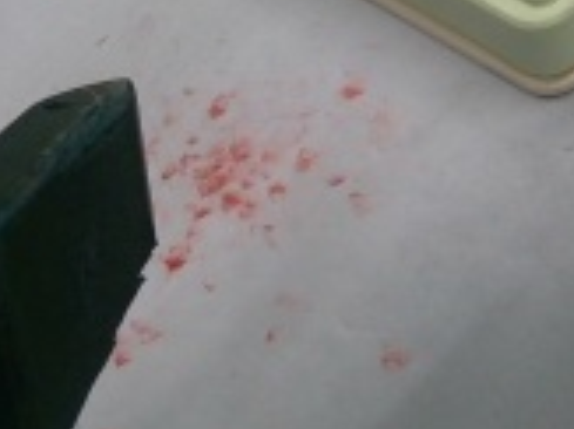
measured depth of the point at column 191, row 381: 146mm
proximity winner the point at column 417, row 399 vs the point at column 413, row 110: The point at column 417, row 399
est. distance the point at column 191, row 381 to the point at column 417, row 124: 65mm
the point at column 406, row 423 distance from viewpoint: 125mm
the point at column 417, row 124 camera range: 148mm
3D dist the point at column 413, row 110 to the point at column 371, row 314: 42mm
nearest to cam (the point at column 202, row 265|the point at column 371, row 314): The point at column 371, row 314
